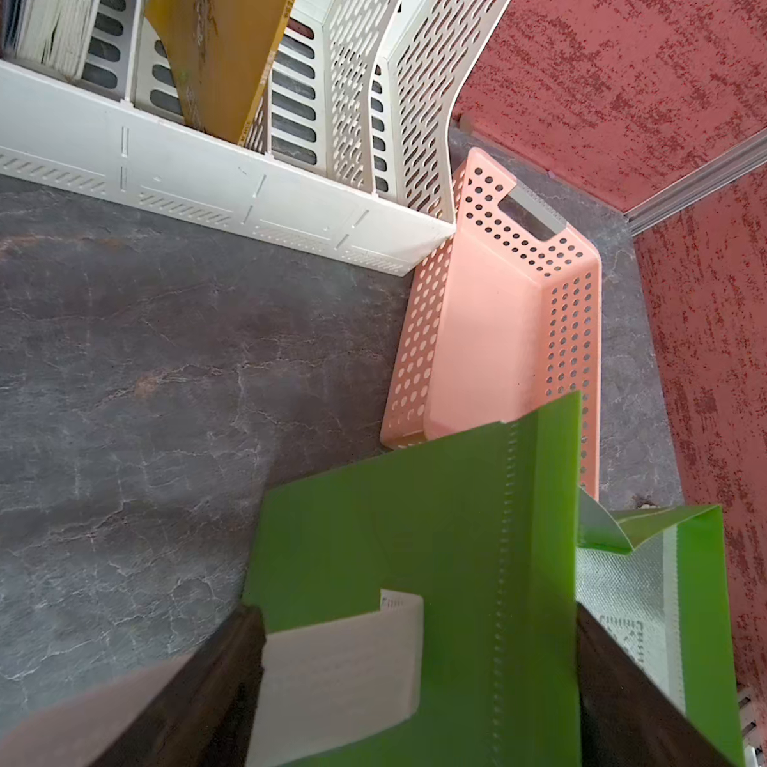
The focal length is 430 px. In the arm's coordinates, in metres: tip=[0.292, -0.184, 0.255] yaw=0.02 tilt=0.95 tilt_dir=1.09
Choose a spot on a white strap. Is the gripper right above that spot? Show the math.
White strap: at (342, 658)
Going straight down, the gripper lands at: (360, 610)
Offset right in the image ≈ -0.005 m
Offset up in the image ≈ -0.010 m
Image right, in the arm's axes = (cos(yaw), sin(yaw)) = (cos(0.02), sin(0.02)) = (1.000, 0.020)
Image up, in the arm's axes = (-sin(yaw), cos(yaw)) = (-0.020, 1.000)
Move = offset right · image right + offset up · image up = -0.005 · (1.000, 0.020) + (-0.010) · (-0.020, 1.000) = (-0.005, -0.010) m
Target = tip + move = (0.292, -0.184) + (-0.005, -0.010) = (0.287, -0.194) m
Distance to move = √((-0.005)² + (-0.010)²) = 0.011 m
Lined up (within 0.02 m)? 0.011 < 0.02, so yes
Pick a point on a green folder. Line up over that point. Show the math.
Green folder: at (462, 532)
Going straight down, the gripper lands at: (360, 610)
Offset right in the image ≈ 0.031 m
Offset up in the image ≈ 0.018 m
Image right, in the arm's axes = (cos(yaw), sin(yaw)) = (cos(0.02), sin(0.02)) = (1.000, 0.020)
Image up, in the arm's axes = (-sin(yaw), cos(yaw)) = (-0.020, 1.000)
Move = offset right · image right + offset up · image up = 0.031 · (1.000, 0.020) + 0.018 · (-0.020, 1.000) = (0.031, 0.019) m
Target = tip + move = (0.292, -0.184) + (0.031, 0.019) = (0.323, -0.165) m
Distance to move = √(0.031² + 0.019²) = 0.036 m
Lined up already (within 0.02 m)? 0.036 ≥ 0.02, so no
